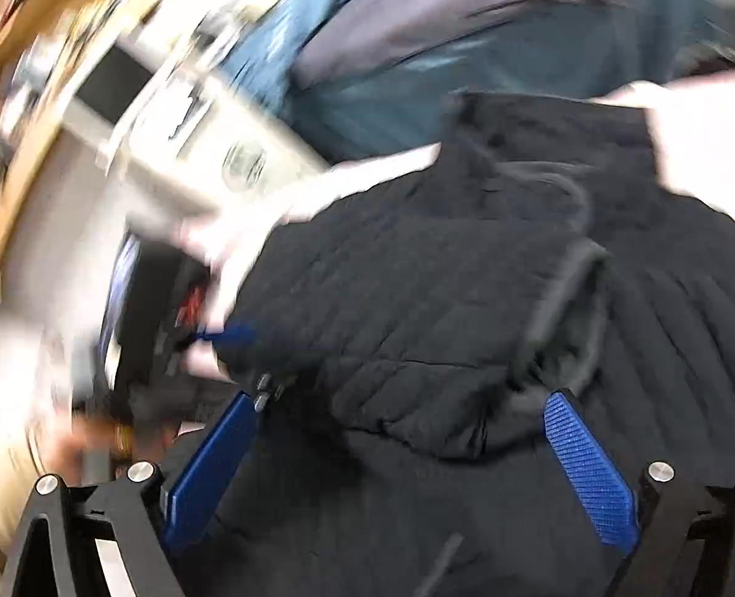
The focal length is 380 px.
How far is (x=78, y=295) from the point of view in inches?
59.31

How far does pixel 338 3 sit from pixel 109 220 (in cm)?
141.6

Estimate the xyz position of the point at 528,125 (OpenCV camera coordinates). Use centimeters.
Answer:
(14.6, -16.0, 30.1)

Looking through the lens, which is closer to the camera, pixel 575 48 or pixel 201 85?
pixel 575 48

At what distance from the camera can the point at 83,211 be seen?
1.396 metres

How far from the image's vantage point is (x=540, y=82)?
63.6 cm

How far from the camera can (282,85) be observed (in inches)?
49.49

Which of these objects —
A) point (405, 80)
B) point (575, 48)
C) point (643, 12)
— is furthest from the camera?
point (405, 80)

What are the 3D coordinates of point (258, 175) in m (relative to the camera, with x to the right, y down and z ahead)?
(-0.398, -0.442, 1.284)

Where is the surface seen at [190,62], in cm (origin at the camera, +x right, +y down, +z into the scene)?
(-62.6, -80.1, 101.5)

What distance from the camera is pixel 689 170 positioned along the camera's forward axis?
0.779ft

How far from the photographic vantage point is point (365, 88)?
1.038 meters

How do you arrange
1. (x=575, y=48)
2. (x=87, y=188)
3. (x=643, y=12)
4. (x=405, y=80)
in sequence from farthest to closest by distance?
(x=87, y=188) > (x=405, y=80) > (x=575, y=48) > (x=643, y=12)

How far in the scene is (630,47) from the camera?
0.419 m

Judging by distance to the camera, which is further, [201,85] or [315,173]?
[315,173]

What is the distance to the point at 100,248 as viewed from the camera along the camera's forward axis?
1.515m

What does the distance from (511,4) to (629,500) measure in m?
0.737

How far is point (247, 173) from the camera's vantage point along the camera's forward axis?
1.254 metres

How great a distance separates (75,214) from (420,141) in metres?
1.591

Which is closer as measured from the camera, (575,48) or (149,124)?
(575,48)

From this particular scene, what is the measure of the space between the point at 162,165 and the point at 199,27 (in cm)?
137.9

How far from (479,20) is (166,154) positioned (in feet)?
3.351

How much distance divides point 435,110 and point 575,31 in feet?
1.763
